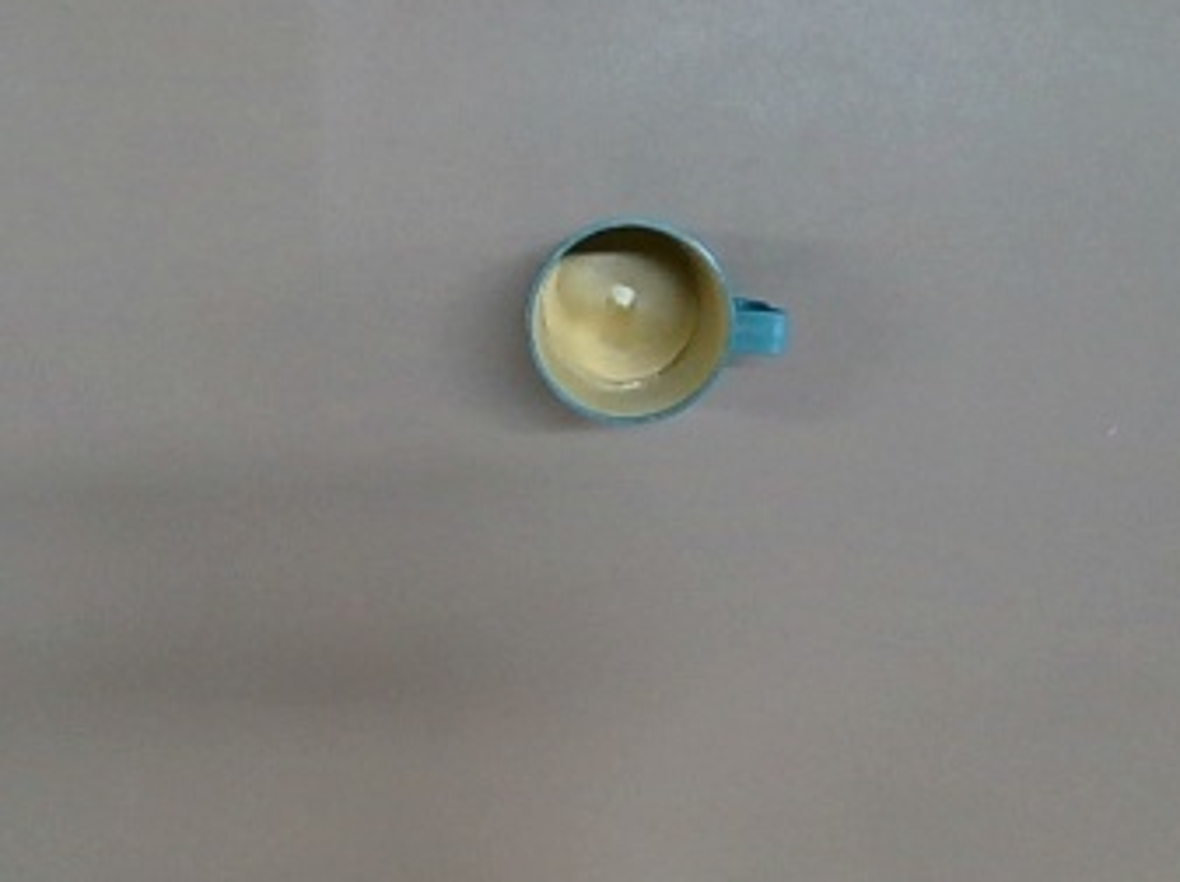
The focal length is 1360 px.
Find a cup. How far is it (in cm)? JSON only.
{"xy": [639, 320], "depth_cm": 63.0}
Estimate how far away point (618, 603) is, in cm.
66.4
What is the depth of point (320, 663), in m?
0.679
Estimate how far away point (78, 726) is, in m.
0.693
